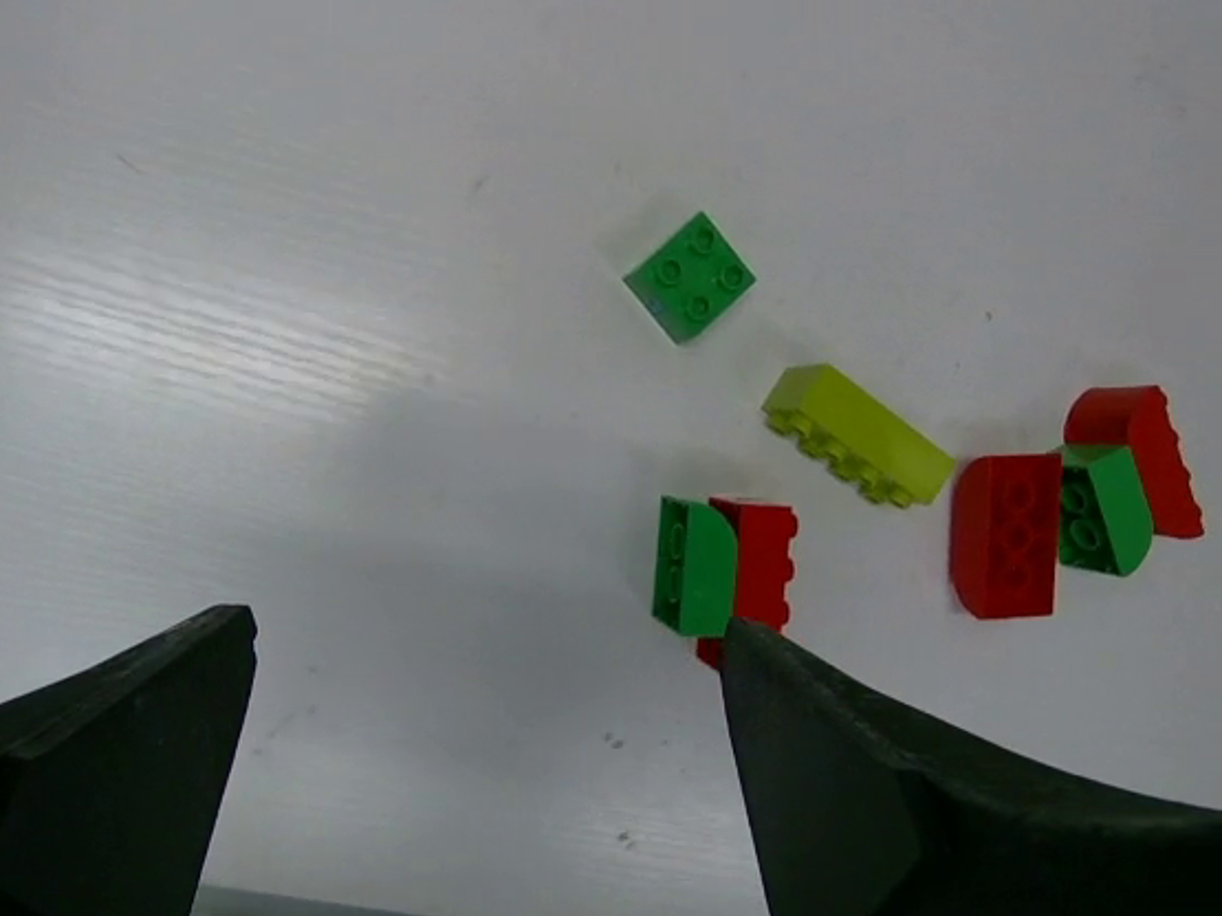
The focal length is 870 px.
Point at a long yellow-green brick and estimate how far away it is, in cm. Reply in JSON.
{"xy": [862, 434], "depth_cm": 30.2}
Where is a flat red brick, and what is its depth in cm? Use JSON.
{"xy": [1007, 538], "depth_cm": 33.0}
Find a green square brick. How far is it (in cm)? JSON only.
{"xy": [694, 276], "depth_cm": 29.7}
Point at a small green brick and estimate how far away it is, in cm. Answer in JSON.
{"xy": [1104, 509], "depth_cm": 32.1}
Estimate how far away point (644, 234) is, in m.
0.311
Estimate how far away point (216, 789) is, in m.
0.136
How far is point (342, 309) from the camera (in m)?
0.298
